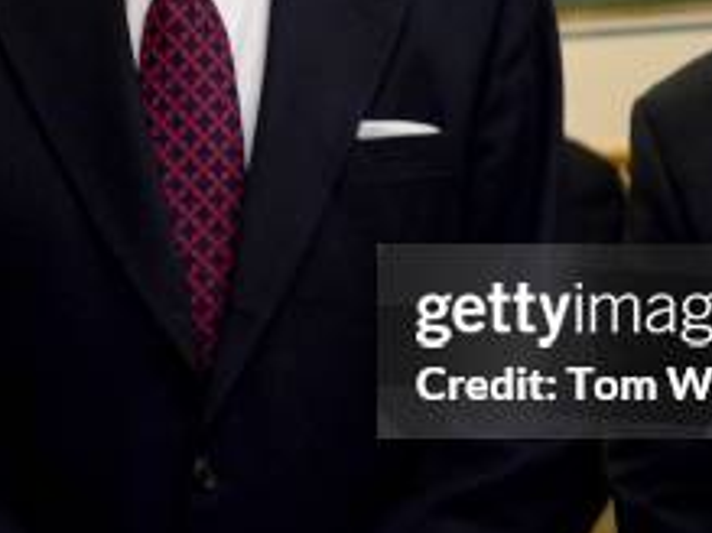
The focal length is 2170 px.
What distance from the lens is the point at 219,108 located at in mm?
2391

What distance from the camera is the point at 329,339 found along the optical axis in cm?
236

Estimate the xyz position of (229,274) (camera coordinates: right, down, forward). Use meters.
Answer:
(-0.14, 0.01, 2.37)

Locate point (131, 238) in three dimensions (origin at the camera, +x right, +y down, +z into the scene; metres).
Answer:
(-0.24, -0.03, 2.35)

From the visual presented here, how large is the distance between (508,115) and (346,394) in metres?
0.37

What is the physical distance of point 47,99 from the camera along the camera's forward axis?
243 centimetres

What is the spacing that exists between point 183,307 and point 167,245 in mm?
69

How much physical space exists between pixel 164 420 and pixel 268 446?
0.11 metres

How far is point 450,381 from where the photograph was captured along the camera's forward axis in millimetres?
2400

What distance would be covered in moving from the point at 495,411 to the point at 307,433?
0.22 meters

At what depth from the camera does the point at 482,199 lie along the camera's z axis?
2.46m

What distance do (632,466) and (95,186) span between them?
778mm

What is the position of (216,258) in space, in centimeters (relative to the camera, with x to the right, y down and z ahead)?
(-15, -1, 237)

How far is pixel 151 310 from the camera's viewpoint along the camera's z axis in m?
2.33

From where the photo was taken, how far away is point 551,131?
2.52 meters

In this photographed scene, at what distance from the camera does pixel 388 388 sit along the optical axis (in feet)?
7.84

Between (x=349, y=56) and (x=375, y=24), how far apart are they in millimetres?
57

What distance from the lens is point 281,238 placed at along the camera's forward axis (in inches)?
91.6
